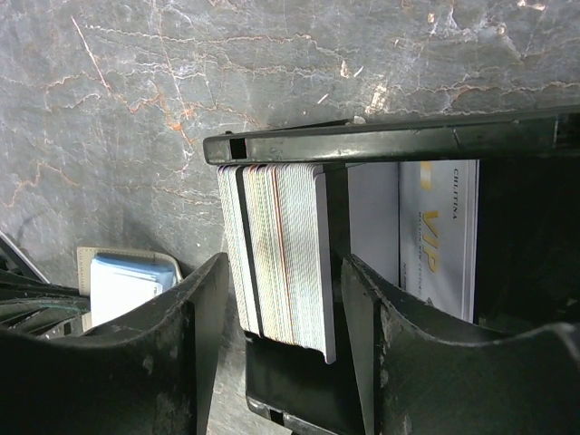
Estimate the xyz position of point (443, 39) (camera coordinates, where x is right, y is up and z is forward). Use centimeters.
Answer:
(6.4, 7.4, 14.5)

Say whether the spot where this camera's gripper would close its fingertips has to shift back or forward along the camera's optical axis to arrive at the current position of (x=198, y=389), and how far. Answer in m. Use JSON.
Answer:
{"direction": "back", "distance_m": 0.052}

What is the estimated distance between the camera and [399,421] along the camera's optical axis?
0.078m

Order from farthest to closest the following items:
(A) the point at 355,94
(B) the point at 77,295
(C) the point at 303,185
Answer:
(B) the point at 77,295
(A) the point at 355,94
(C) the point at 303,185

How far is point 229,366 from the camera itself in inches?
11.58

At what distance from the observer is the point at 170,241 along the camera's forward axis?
0.949 ft

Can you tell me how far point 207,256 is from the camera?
0.269 metres

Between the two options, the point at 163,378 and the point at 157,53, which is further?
the point at 157,53

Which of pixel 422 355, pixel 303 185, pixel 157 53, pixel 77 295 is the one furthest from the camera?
pixel 77 295

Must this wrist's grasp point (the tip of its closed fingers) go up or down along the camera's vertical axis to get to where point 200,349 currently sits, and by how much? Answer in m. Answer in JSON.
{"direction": "down", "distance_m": 0.020}

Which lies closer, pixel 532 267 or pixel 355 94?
pixel 532 267

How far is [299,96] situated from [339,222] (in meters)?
0.088

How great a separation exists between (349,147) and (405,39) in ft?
0.282

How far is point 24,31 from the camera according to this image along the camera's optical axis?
0.321 meters

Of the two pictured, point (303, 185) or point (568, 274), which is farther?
point (568, 274)

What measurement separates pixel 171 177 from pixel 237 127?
0.078m

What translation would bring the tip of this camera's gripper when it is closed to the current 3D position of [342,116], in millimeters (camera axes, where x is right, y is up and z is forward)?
(29, 69, 29)

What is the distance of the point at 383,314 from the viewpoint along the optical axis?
0.087m

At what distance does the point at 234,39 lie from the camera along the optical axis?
0.201 metres

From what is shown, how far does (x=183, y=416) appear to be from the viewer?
0.278 ft

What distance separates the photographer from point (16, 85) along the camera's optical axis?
0.361m

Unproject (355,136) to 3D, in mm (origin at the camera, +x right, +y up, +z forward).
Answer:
(18, 22, 97)

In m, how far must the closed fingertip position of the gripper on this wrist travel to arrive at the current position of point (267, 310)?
0.023

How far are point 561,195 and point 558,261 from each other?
0.090 ft

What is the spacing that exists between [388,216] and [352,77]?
6.9 cm

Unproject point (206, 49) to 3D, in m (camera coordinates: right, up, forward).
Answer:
(-0.050, 0.103, 0.214)

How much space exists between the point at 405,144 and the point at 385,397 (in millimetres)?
62
